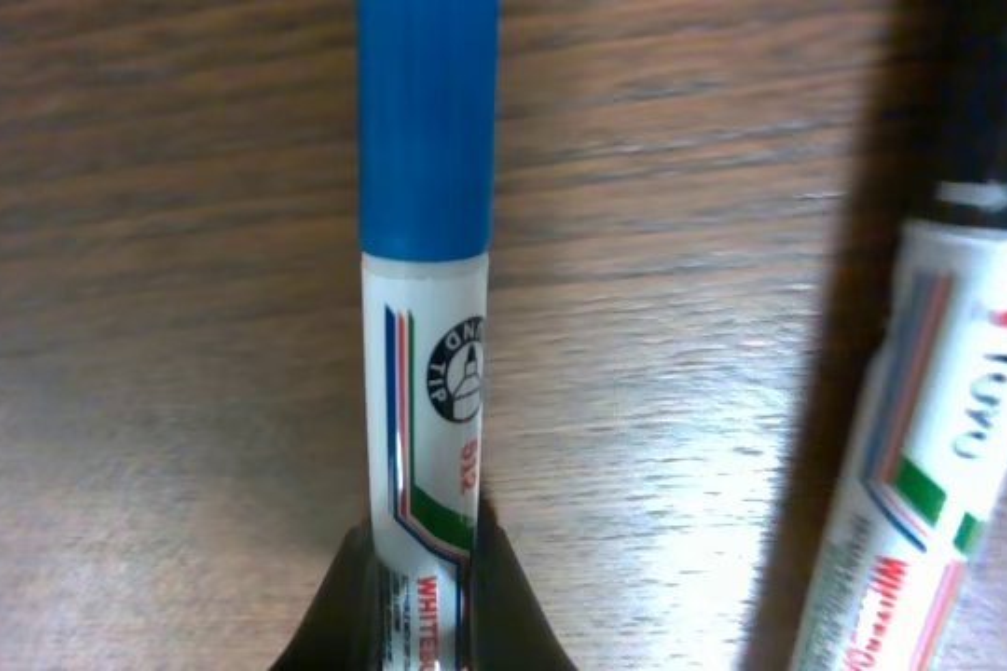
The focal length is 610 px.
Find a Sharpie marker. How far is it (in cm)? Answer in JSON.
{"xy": [427, 38], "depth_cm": 6.1}
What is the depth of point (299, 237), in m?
0.081
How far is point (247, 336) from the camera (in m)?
0.088
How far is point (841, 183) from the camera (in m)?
0.074
